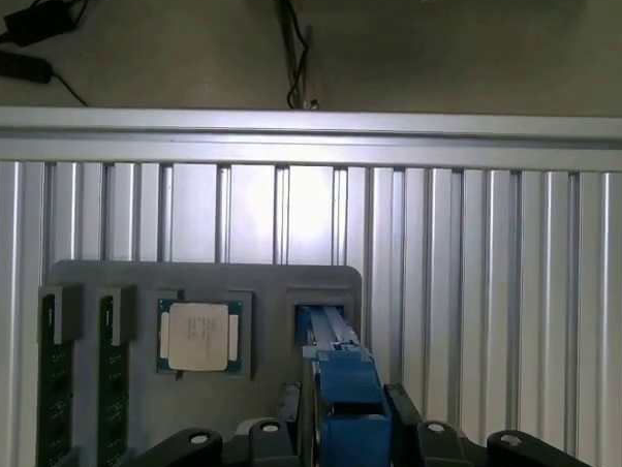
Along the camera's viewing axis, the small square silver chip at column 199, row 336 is 24.9 centimeters out.
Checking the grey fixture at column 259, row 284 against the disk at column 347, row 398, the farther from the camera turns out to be the grey fixture.
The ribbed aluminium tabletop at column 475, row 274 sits 27.4 centimeters from the camera.
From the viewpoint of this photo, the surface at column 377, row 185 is 27.6 centimeters away.
